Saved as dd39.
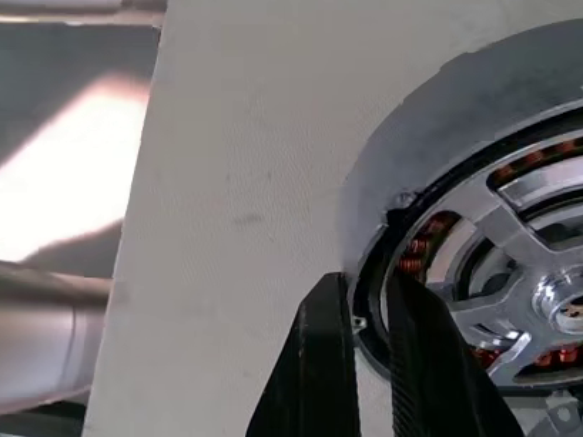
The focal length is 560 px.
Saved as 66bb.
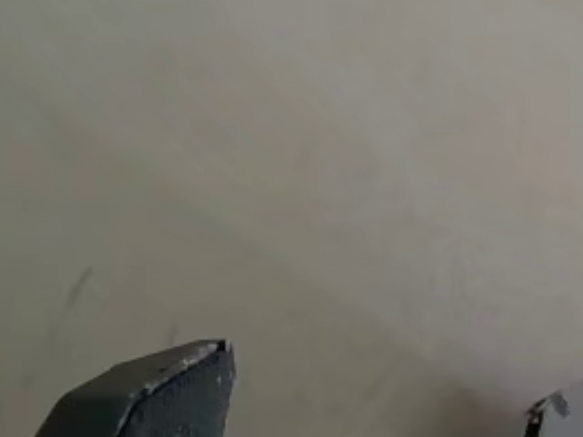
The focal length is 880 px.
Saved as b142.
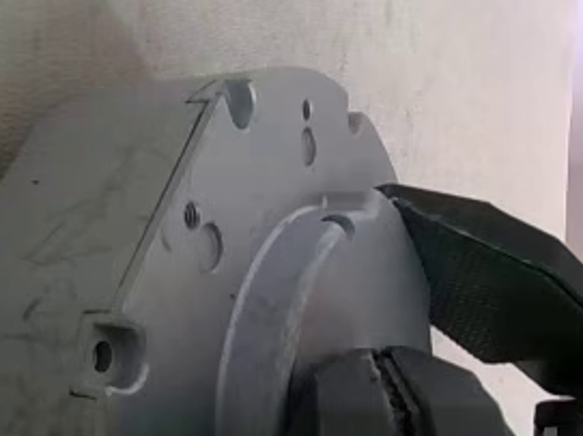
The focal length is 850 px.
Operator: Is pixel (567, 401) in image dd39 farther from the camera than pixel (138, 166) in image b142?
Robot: yes
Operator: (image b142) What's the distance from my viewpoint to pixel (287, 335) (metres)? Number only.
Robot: 0.096
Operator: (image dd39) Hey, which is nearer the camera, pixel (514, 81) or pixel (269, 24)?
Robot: pixel (514, 81)
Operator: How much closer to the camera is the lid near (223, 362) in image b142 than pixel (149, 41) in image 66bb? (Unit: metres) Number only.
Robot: 0.137
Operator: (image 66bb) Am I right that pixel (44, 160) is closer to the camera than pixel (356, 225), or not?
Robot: yes
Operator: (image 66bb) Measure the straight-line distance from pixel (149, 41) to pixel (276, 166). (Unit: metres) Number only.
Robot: 0.044
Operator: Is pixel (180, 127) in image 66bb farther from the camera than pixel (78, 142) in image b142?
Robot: yes
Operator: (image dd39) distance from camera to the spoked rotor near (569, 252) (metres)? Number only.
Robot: 0.098
